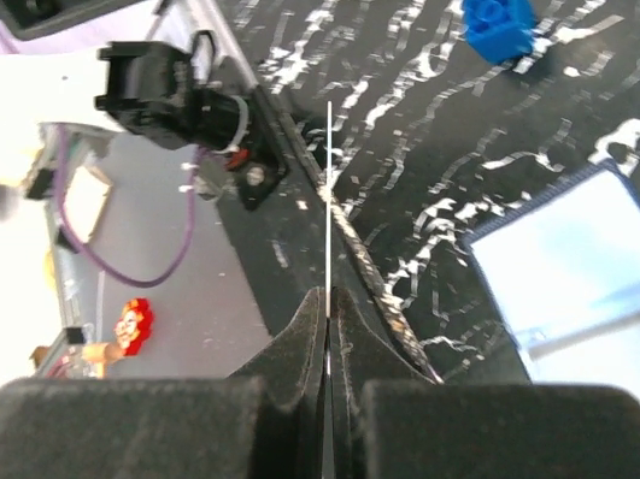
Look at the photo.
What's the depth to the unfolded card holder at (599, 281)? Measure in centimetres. roughly 26.0 centimetres
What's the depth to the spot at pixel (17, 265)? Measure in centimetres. roughly 218.0 centimetres
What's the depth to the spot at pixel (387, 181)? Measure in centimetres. roughly 38.5 centimetres
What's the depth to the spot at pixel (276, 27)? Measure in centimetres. roughly 51.2 centimetres
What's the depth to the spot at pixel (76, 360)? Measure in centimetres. roughly 75.6 centimetres
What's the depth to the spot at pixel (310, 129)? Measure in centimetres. roughly 45.6 centimetres
